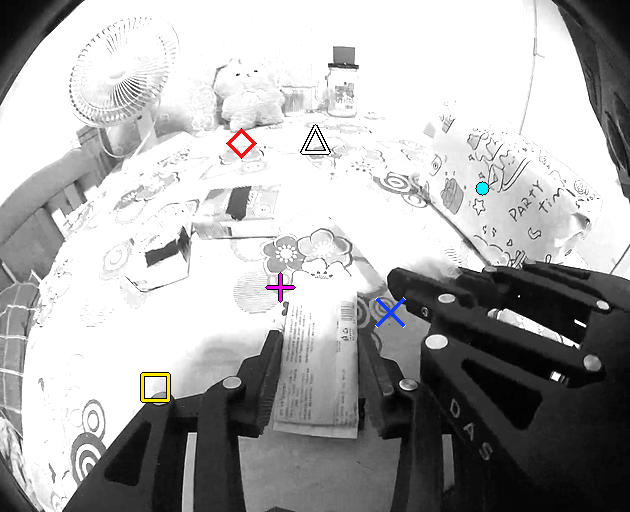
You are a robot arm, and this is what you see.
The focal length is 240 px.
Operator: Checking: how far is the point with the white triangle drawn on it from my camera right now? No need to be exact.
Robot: 14 inches
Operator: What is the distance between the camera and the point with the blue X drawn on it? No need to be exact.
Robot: 6 inches
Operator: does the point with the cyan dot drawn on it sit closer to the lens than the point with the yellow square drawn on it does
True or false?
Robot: false
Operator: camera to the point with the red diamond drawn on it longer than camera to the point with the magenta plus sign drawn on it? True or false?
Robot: true
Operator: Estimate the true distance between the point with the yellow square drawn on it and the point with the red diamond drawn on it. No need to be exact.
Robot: 16 inches
